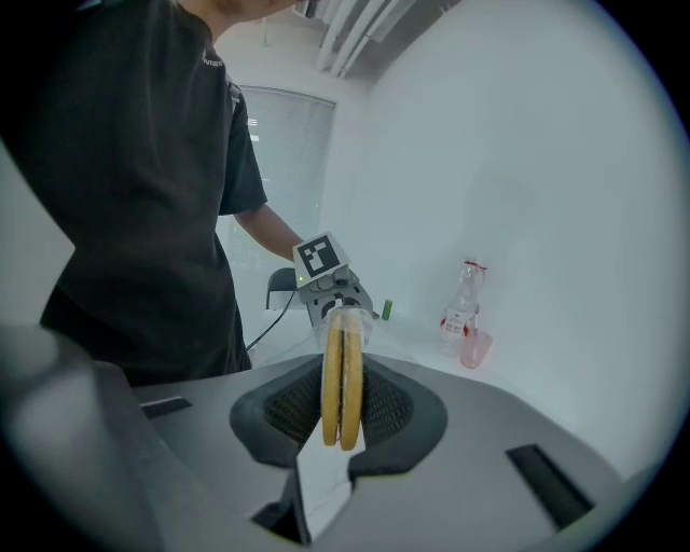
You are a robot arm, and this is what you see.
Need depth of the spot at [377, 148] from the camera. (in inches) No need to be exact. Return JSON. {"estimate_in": 32}
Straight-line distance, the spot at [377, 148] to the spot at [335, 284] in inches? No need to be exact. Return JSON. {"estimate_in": 38}
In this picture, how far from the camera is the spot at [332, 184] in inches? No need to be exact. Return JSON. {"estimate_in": 51}
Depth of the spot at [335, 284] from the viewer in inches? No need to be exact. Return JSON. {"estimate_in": 10}
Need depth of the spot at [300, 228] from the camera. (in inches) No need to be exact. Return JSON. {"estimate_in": 53}
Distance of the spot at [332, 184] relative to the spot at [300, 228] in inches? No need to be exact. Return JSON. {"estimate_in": 18}
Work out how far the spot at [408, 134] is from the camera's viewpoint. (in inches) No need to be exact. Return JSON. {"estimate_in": 25}
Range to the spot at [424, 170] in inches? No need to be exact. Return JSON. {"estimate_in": 23}
